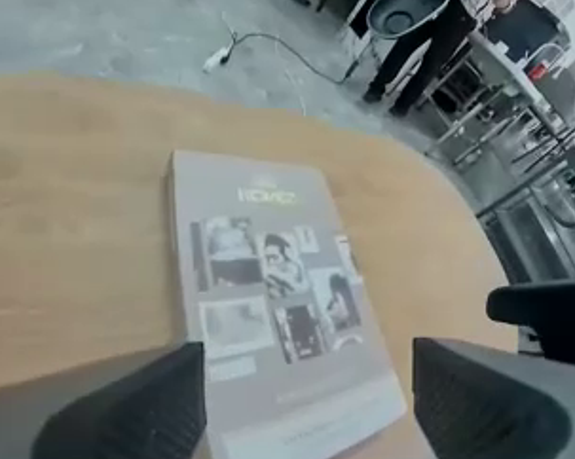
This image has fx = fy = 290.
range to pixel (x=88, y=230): 21.5 cm
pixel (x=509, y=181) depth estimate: 160.7 cm
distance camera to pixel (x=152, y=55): 99.7 cm
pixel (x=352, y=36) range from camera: 198.2 cm
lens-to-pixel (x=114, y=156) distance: 25.3 cm
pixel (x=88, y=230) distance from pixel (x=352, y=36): 246.0 cm
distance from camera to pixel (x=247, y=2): 170.5 cm
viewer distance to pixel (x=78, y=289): 19.3 cm
